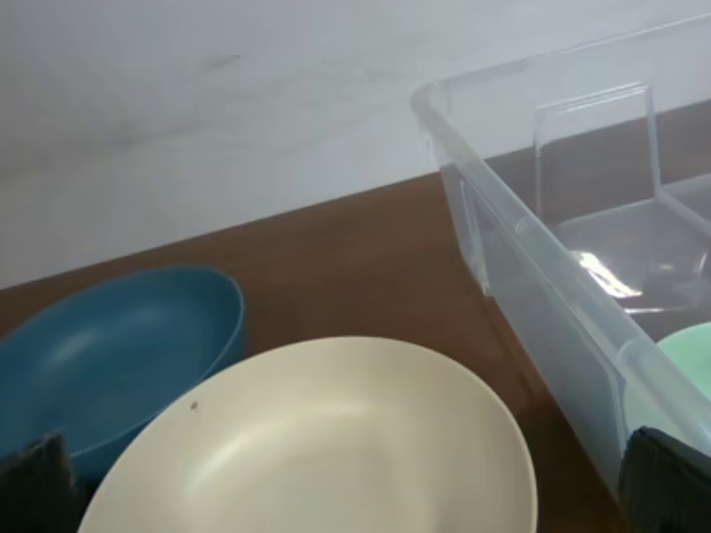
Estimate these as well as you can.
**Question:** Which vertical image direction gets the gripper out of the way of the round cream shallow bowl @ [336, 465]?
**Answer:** up

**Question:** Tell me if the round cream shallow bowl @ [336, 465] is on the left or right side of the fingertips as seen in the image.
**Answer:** left

